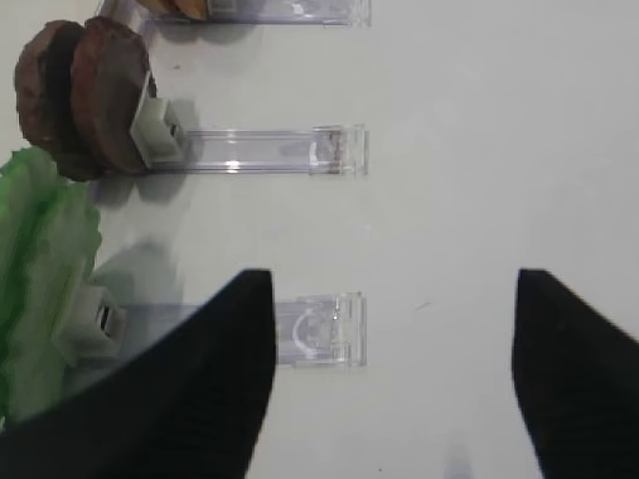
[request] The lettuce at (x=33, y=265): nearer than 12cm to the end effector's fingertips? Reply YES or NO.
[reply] NO
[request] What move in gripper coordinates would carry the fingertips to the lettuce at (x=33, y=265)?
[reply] left: 14.2cm, down: 5.3cm and forward: 11.2cm
